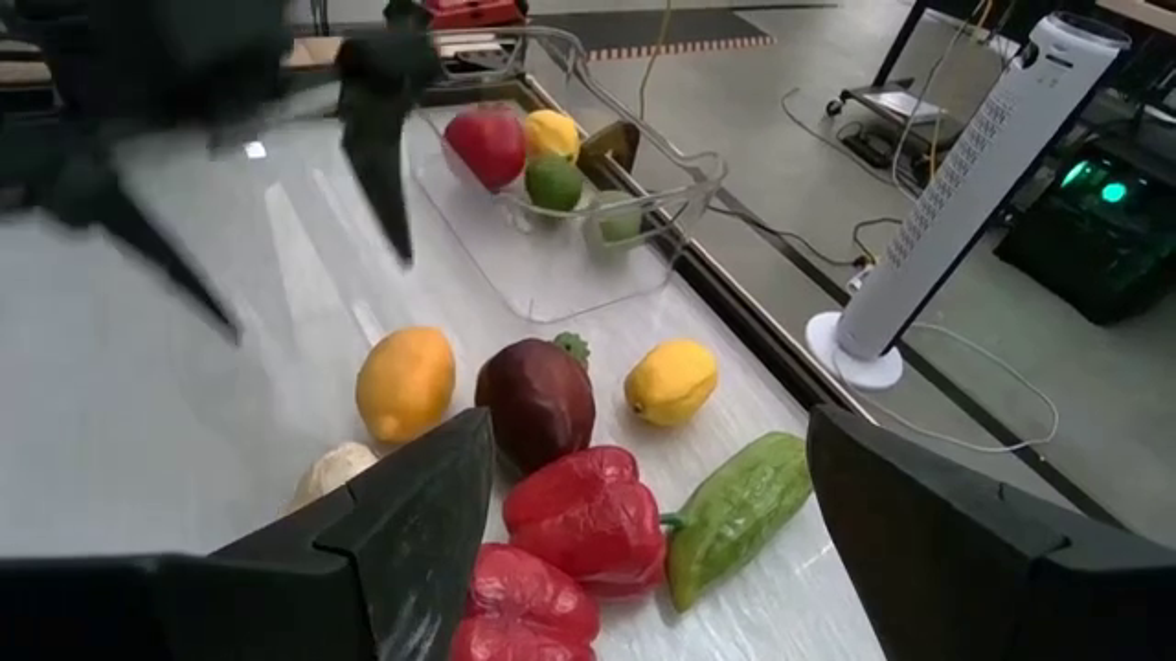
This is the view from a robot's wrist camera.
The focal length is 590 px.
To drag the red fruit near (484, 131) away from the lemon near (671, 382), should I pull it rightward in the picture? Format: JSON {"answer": "no"}
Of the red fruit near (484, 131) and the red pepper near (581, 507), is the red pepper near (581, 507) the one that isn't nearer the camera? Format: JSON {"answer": "no"}
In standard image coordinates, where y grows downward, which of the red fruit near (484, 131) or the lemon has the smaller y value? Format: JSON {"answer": "the red fruit"}
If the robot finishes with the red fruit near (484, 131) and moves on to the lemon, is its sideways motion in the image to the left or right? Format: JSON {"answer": "right"}
